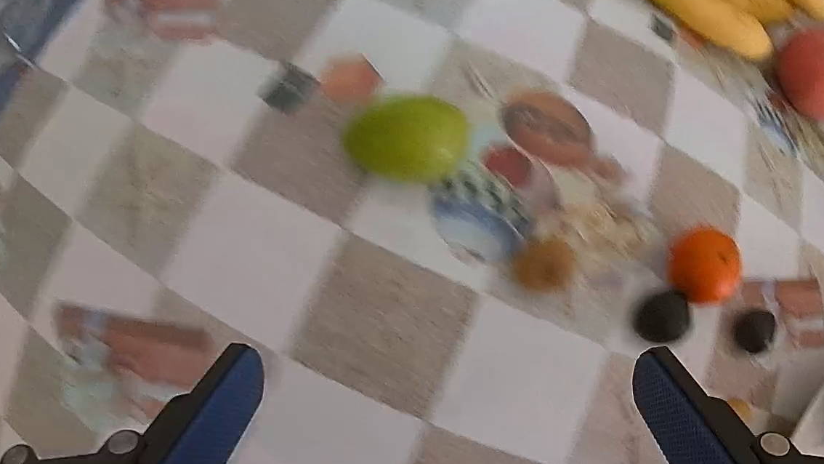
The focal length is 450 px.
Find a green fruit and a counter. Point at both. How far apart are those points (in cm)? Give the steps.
Green fruit: at (405, 138), depth ≈ 17.7 cm
Counter: at (234, 234), depth ≈ 18.6 cm
Gap across the image ≈ 8.8 cm
Depth gap = 18.6 − 17.7 = 0.9 cm
Total distance = √(gap across the image² + depth gap²) = √(8.8² + 0.9²) = 8.8 cm
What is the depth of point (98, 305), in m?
0.163
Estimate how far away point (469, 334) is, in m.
0.191
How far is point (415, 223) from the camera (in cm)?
20.2
